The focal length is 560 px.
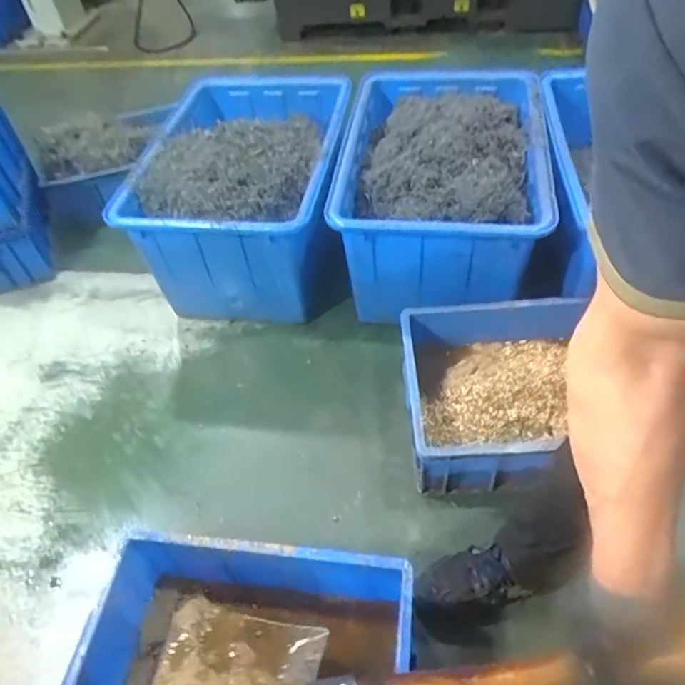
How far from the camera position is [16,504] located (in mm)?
1163

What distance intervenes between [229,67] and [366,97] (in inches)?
48.74

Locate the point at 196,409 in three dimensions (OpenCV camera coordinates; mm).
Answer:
(-337, 156, 1287)

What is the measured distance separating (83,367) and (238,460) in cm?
51.6

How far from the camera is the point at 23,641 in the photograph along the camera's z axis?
99.1 centimetres

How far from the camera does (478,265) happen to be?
117.0cm

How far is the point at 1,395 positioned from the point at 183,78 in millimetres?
1813

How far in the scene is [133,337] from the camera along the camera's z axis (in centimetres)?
148.4

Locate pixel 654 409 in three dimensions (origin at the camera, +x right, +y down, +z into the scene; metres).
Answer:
(0.224, 0.048, 0.400)

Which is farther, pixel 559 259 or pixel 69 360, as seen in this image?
pixel 69 360

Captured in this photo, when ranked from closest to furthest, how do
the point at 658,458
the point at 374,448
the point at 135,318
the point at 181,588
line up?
the point at 658,458, the point at 181,588, the point at 374,448, the point at 135,318

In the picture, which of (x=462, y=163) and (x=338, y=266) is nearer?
(x=462, y=163)

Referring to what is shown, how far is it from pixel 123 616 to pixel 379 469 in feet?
1.705

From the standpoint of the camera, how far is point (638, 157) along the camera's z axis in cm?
25.0

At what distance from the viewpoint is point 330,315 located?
142.6 cm

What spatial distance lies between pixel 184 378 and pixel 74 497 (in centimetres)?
34.9

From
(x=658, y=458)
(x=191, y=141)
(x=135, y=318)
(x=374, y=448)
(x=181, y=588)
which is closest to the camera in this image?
(x=658, y=458)

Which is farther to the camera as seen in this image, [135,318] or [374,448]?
[135,318]

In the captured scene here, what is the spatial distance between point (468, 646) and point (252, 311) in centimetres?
88.1

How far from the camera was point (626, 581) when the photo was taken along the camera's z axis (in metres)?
0.456

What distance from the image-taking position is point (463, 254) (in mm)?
1159

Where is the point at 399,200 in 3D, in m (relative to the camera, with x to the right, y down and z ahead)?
(0.128, -0.317, 1.247)

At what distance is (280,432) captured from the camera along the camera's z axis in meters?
1.227
